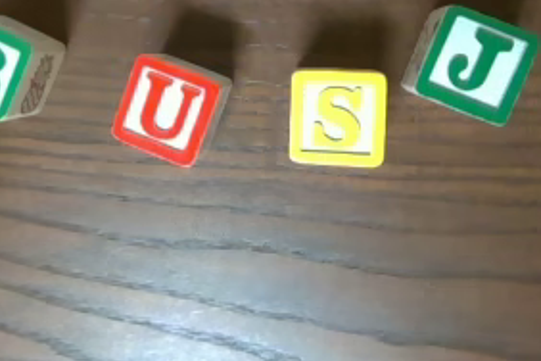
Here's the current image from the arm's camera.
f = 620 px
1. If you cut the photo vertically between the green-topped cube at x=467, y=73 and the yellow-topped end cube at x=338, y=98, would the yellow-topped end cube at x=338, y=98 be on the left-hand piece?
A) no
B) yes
B
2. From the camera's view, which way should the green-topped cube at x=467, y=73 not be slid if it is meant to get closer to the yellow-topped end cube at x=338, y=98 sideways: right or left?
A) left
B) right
B
